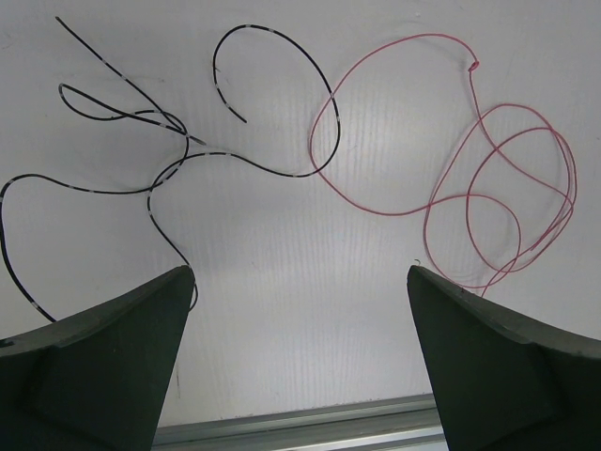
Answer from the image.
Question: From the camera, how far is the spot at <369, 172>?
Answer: around 25.9 centimeters

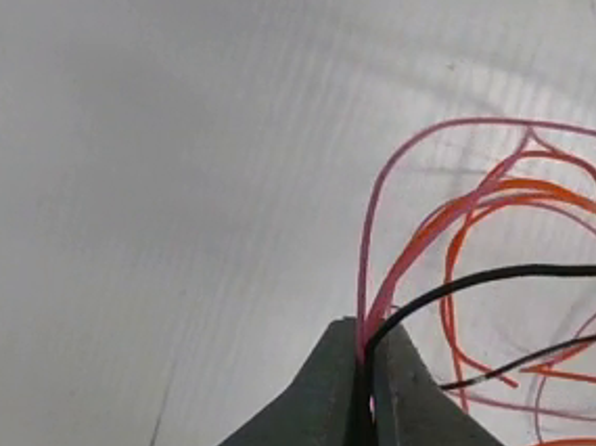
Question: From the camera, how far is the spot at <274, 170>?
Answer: around 27.1 centimeters

